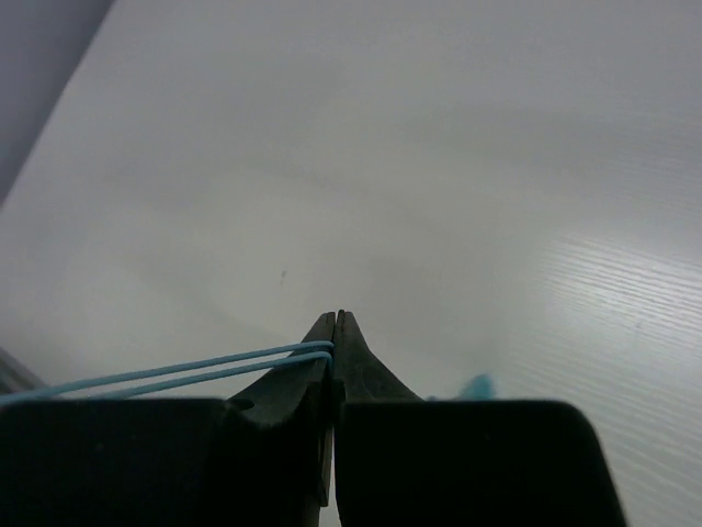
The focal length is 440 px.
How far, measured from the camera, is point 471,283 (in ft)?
0.98

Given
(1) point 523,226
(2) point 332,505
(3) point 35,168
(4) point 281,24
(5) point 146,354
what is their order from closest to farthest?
(2) point 332,505 → (1) point 523,226 → (5) point 146,354 → (4) point 281,24 → (3) point 35,168

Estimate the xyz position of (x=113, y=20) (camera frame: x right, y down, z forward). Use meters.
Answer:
(-0.310, -0.319, 0.555)

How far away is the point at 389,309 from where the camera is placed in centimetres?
31.4

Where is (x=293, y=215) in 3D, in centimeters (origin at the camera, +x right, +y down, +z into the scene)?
(-5.0, -4.3, 36.8)

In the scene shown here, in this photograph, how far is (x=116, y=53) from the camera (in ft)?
1.74

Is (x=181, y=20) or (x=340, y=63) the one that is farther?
(x=181, y=20)

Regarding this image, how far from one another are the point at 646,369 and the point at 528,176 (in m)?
0.14

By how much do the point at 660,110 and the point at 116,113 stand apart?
52.8cm

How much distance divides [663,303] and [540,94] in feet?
0.55

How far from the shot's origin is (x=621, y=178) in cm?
28.3

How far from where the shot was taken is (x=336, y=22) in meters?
0.41

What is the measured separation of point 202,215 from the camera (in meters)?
0.40

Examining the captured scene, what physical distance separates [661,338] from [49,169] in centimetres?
62.2

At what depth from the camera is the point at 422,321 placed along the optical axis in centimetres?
30.3

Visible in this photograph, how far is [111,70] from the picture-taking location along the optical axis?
0.52m

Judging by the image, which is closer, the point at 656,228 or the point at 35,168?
the point at 656,228

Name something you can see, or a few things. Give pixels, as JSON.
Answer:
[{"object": "cable", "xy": [189, 380]}]
